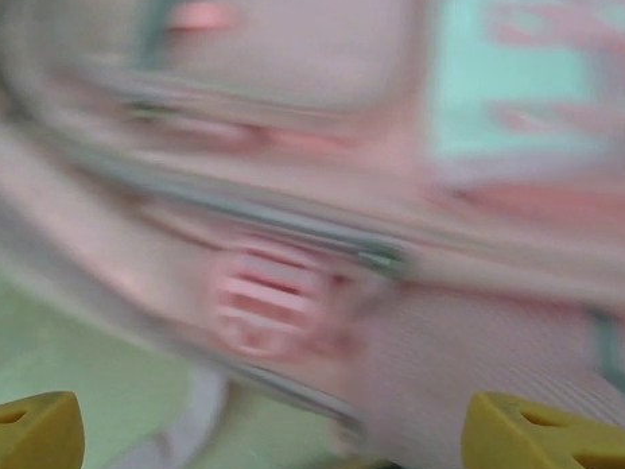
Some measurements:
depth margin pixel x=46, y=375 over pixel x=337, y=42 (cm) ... 3.7
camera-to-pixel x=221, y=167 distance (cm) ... 18.6
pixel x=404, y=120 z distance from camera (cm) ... 20.3
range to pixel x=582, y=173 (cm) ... 19.8
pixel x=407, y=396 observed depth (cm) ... 18.6
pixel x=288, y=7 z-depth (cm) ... 21.9
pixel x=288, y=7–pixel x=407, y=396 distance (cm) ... 16.0
